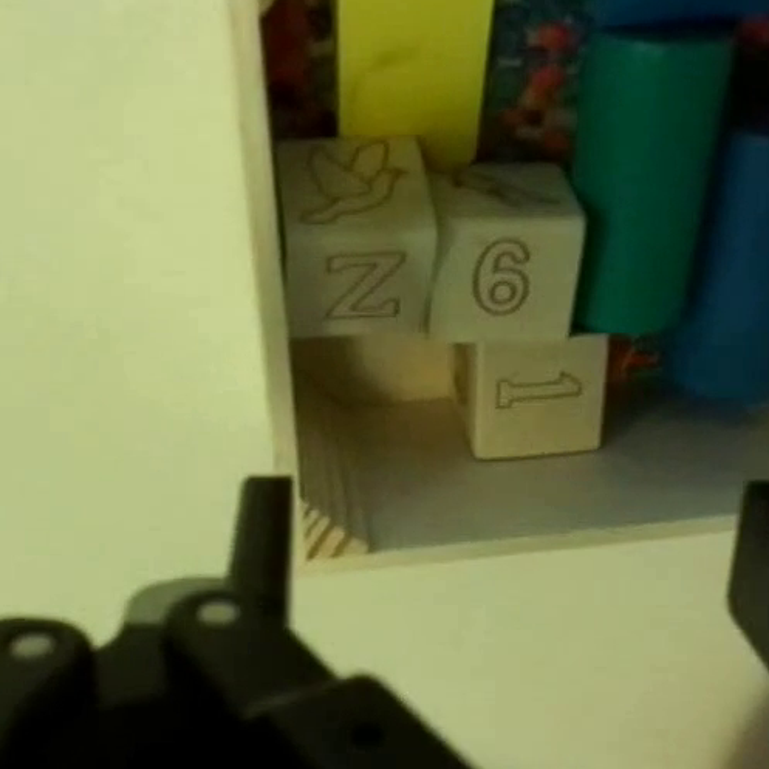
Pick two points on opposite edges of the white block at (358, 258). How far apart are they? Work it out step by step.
Actual span: about 4.0 cm
Edges: (352, 138), (363, 332)
Apparent span = sqrt((363 - 352)^2 + (332 - 138)^2) = 194 px
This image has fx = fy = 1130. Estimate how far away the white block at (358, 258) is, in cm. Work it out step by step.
Depth = focal length * actual span / apparent span = 1130 * 4.0 / 194 = 23.3 cm
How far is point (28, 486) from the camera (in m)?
0.289
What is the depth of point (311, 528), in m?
0.230
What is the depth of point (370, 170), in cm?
22.8
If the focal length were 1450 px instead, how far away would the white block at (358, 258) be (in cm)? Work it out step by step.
Depth = focal length * actual span / apparent span = 1450 * 4.0 / 194 = 29.9 cm
